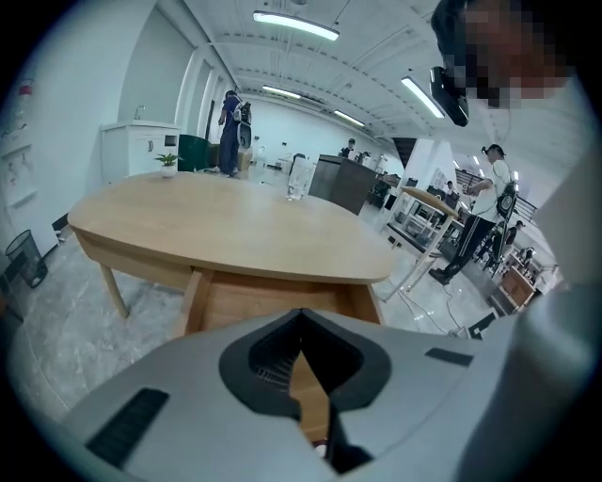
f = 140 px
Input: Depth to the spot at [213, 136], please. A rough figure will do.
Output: roughly 11 ft
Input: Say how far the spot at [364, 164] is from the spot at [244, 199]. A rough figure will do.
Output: roughly 6 ft
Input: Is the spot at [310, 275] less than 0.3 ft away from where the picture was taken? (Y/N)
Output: N
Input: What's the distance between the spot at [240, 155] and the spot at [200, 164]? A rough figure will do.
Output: roughly 4 ft
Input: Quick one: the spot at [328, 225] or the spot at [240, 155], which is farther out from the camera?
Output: the spot at [240, 155]
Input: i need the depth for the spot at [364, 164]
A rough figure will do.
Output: roughly 5 ft
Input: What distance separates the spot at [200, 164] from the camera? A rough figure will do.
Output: roughly 7 ft
